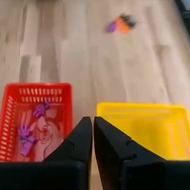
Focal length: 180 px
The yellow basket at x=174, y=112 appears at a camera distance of 32.8 cm.
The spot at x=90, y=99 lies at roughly 36.5 cm from the camera.
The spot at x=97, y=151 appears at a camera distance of 9.1 cm.
